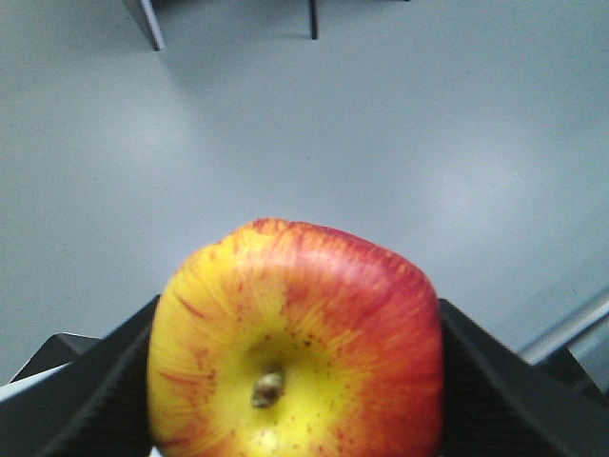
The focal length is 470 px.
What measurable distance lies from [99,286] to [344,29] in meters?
1.05

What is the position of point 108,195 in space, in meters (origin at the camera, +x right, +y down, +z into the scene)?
(-0.517, -0.040, 1.241)

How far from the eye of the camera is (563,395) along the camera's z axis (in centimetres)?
8.1

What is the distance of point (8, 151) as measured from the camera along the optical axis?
1.28 m

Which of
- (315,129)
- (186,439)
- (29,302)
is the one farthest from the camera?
(315,129)

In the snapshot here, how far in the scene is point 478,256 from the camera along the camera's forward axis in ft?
3.93

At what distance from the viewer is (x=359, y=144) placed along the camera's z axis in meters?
1.32

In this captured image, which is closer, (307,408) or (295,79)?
(307,408)

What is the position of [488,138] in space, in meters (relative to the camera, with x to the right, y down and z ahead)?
(0.531, -0.208, 1.351)

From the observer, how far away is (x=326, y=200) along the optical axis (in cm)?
124.7

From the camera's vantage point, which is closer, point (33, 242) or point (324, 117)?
point (33, 242)

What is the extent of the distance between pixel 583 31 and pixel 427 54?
54.1 centimetres

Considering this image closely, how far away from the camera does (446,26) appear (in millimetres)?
1528

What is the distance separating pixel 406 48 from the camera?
4.858 ft

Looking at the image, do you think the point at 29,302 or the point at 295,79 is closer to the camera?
the point at 29,302

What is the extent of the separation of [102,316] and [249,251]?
1.14 meters

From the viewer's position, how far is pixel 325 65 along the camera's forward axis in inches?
56.37

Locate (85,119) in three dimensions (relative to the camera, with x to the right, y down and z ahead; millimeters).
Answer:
(-617, -258, 1329)

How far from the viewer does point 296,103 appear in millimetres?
1371

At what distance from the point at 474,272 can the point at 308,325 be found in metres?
1.17

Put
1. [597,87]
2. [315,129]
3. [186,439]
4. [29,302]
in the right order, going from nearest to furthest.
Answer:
[186,439], [29,302], [315,129], [597,87]

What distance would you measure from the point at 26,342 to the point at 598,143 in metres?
1.59

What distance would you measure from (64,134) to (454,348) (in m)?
1.42
